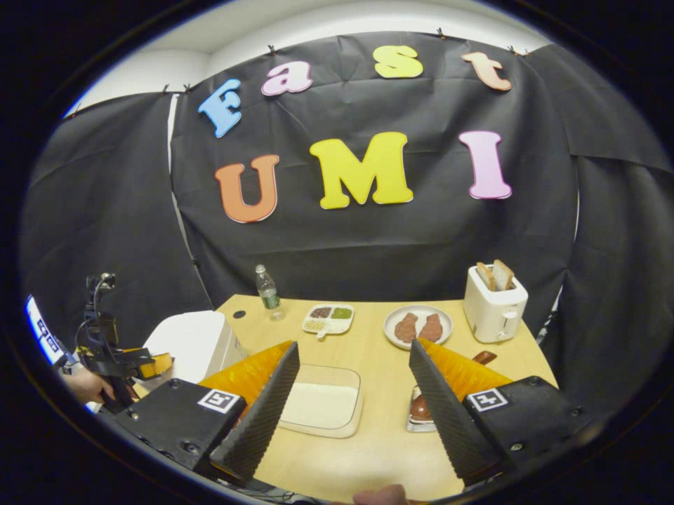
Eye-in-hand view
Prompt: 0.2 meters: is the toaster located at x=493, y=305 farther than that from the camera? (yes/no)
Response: Yes

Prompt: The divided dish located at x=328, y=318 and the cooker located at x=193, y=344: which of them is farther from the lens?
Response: The divided dish

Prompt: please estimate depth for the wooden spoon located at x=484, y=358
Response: 0.266 meters

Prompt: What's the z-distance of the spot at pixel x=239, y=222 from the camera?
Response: 0.946 meters

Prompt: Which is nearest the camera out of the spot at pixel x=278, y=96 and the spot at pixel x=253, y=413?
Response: The spot at pixel x=253, y=413

